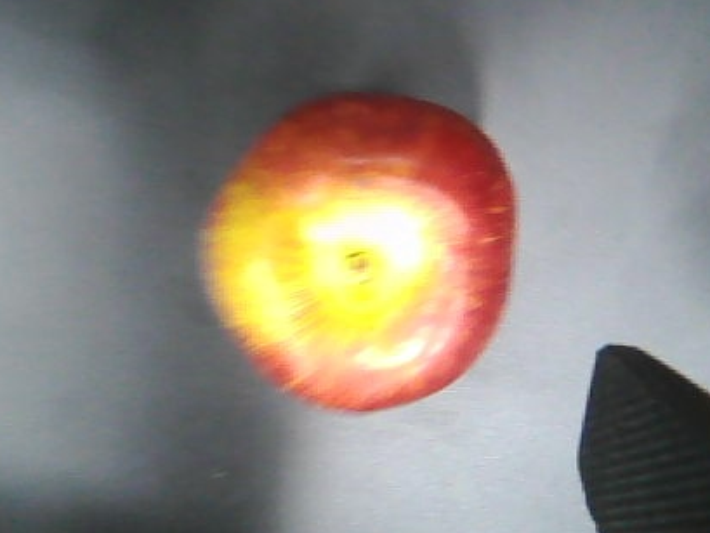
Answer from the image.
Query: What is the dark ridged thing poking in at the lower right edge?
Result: A gripper finger
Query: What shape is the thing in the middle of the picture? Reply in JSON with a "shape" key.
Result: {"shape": "round"}
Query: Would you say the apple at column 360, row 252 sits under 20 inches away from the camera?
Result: yes
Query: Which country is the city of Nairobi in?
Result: Kenya
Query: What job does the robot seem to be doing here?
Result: Reaching to pick up an apple
